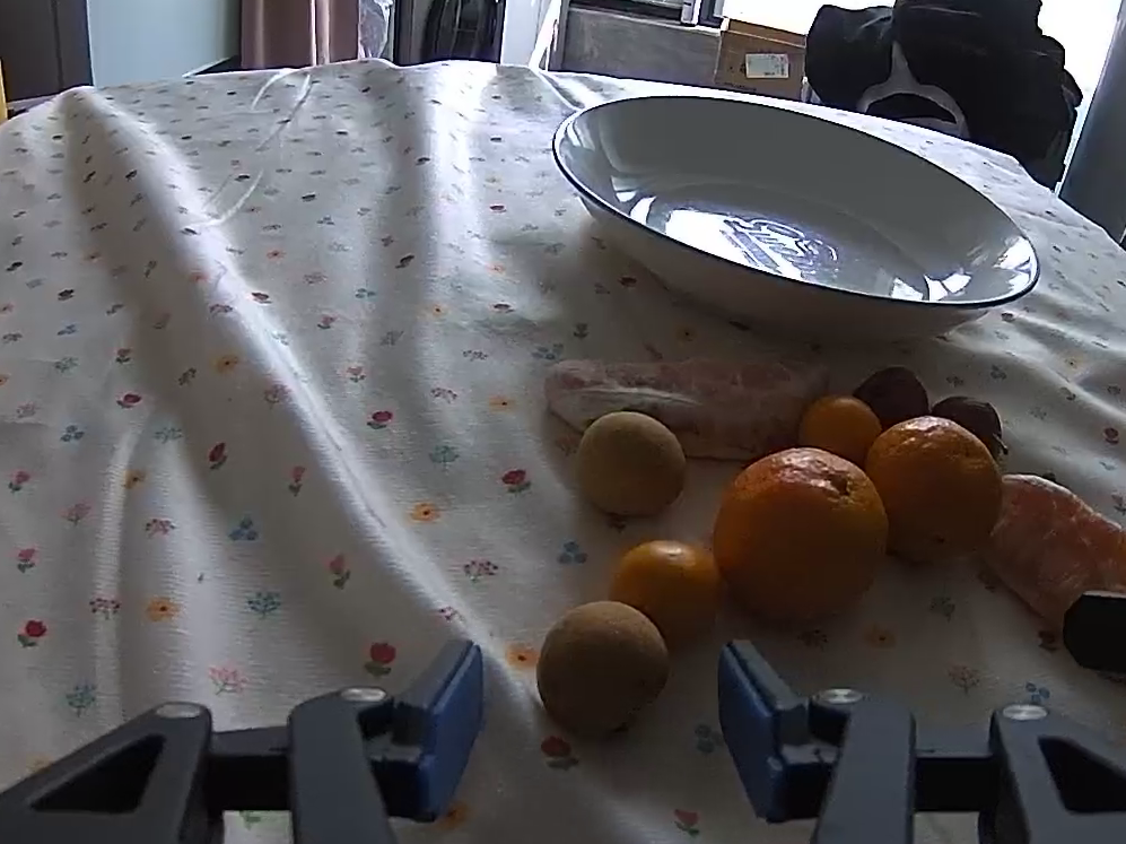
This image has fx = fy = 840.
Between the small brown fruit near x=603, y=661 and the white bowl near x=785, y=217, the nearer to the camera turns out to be the small brown fruit.
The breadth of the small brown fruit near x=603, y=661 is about 0.03 m.
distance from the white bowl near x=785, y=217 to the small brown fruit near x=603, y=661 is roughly 0.27 m
